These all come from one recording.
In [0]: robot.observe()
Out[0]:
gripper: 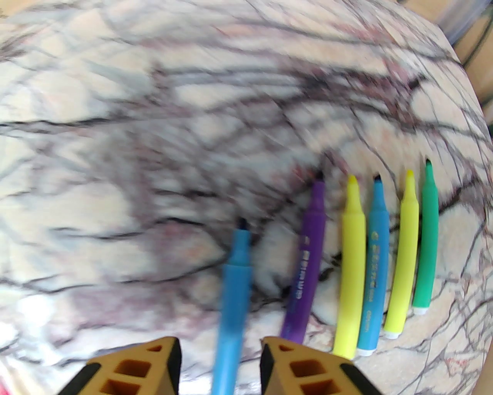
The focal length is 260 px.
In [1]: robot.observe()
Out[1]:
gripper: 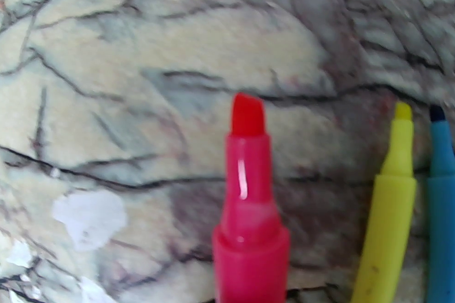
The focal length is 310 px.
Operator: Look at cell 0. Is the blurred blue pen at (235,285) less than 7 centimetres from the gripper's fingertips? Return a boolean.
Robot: true
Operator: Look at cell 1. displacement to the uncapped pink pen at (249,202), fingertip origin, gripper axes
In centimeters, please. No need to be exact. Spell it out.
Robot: zero centimetres left, five centimetres up, one centimetre back
